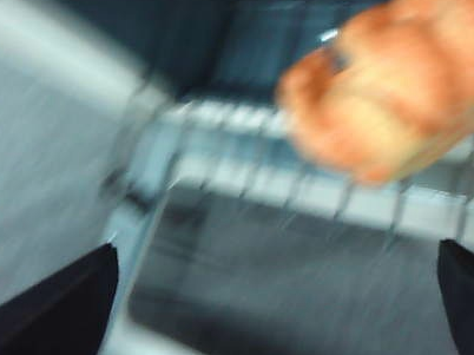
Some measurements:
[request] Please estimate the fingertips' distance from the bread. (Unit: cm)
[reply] Around 8.5 cm.
